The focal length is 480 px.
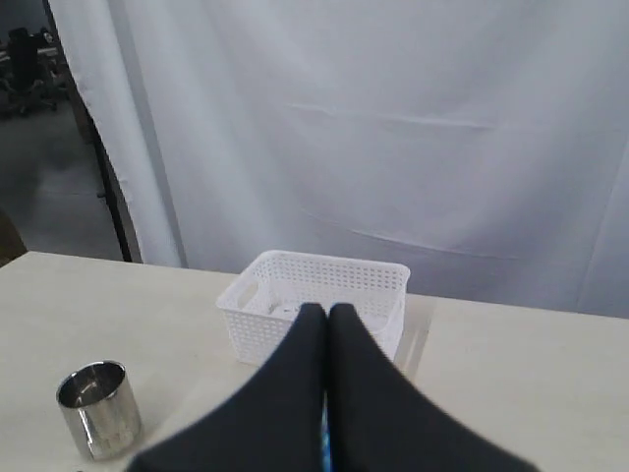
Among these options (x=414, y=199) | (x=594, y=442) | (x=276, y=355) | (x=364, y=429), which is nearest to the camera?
(x=364, y=429)

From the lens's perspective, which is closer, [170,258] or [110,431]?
[110,431]

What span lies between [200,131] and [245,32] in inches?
9.53

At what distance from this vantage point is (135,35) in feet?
3.360

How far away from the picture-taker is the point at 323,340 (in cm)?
9.6

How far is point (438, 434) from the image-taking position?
64 mm

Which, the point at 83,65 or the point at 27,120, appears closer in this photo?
the point at 83,65

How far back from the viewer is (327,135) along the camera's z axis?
1019 mm

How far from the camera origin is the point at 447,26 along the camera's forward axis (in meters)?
0.862

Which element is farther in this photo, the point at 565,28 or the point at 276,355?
the point at 565,28

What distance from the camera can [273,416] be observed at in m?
0.068

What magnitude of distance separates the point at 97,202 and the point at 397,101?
101.07 inches

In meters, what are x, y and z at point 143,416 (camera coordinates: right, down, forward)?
(-0.192, 0.227, 0.554)

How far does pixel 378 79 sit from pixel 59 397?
0.738 metres

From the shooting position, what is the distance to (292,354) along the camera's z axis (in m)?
0.089

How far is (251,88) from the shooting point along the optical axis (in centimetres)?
101.9

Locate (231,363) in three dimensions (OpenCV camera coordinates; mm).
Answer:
(-105, 188, 620)

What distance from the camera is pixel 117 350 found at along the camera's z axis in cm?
66.7

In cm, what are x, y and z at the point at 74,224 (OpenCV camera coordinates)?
(-136.4, 4.9, 278.1)

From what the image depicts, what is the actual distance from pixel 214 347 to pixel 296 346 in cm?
59.3

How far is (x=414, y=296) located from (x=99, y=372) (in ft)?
1.399

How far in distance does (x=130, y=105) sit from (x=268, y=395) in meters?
1.132

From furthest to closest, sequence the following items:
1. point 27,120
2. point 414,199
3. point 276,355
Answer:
point 27,120 > point 414,199 > point 276,355
